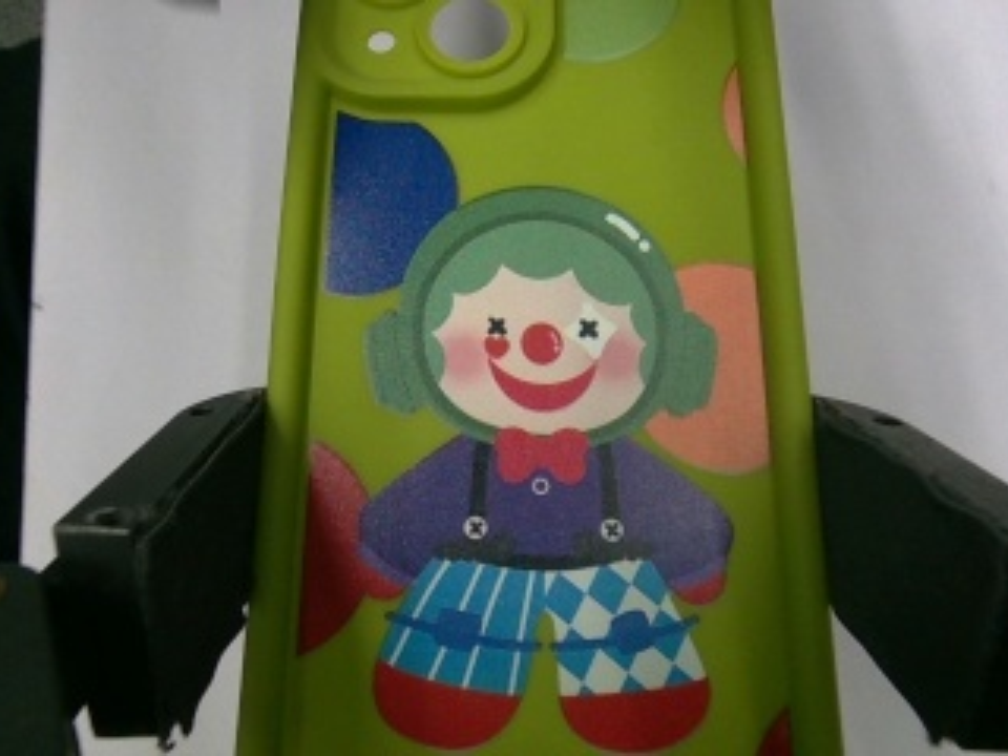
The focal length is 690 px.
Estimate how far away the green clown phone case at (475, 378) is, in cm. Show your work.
Real size: about 6.3 cm
Edge pixels: (272, 378), (804, 378)
Size in pixels = 804 - 272 = 532 px
Depth = focal length * real size / size in pixels = 690 * 6.3 / 532 = 8.2 cm
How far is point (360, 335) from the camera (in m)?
0.08
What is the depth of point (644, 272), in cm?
8.6
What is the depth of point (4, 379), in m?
0.25
